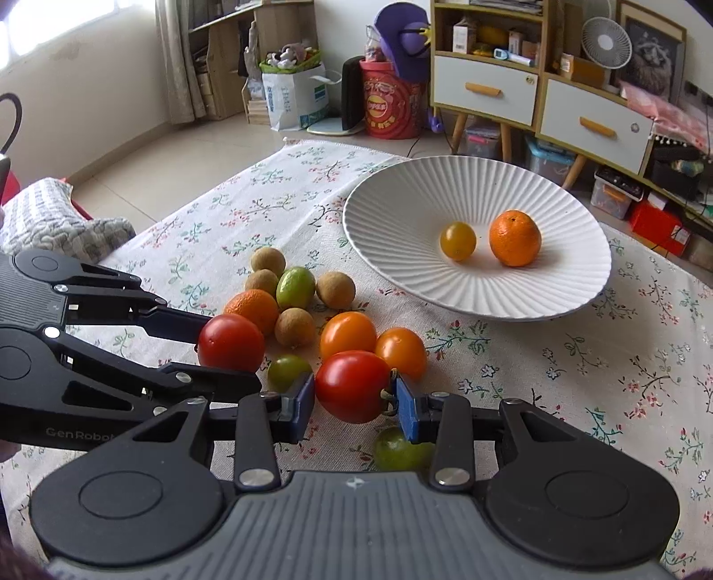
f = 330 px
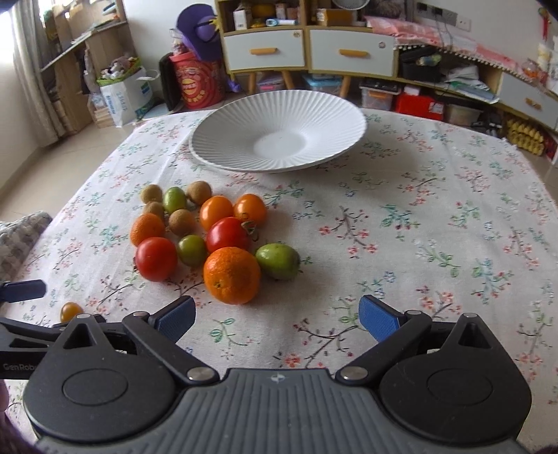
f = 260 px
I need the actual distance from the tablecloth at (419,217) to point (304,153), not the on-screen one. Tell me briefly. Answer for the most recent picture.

Roughly 142 mm in a straight line.

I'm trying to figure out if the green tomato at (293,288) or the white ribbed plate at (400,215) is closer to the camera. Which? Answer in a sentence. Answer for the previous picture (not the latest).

The green tomato is closest.

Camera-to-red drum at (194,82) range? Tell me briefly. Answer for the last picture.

Maybe 1129 mm.

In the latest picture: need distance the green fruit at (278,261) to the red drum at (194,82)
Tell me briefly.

Estimated: 1325 mm.

